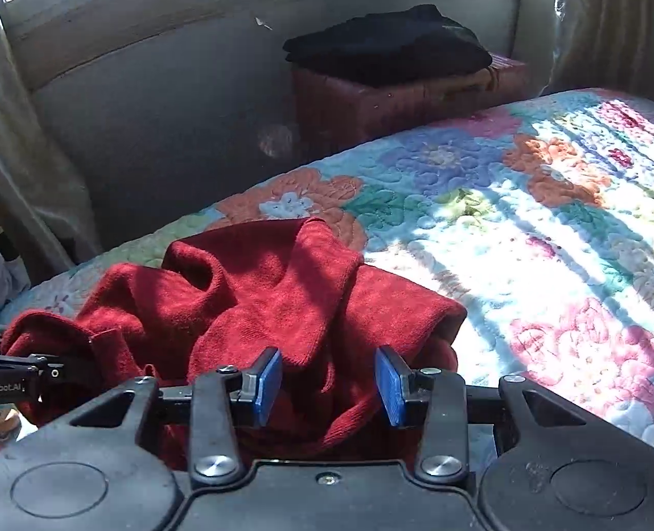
From where the picture was taken, the surface at (559, 193) is about 0.41 m away.
In camera coordinates, the surface at (615, 124) has a depth of 0.54 m.
The camera sees the surface at (541, 381) at a depth of 0.26 m.
The surface at (559, 193) lies at a distance from the surface at (541, 381) of about 0.26 m.
Compared with the surface at (18, 414), the surface at (521, 66) is farther from the lens by 0.34 m.
The camera is separated from the surface at (533, 275) by 0.33 m.
